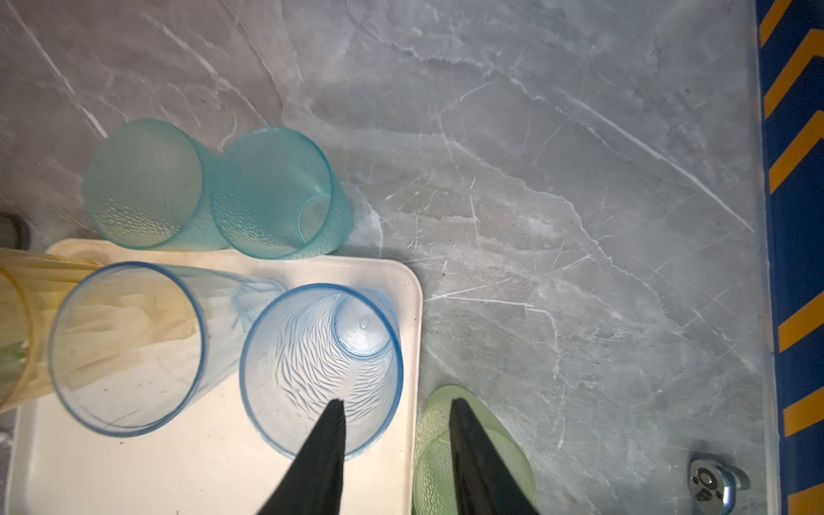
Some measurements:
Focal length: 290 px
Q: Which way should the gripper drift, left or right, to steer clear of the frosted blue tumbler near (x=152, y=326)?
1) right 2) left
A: 1) right
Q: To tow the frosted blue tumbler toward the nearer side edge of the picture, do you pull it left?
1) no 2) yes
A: 2) yes
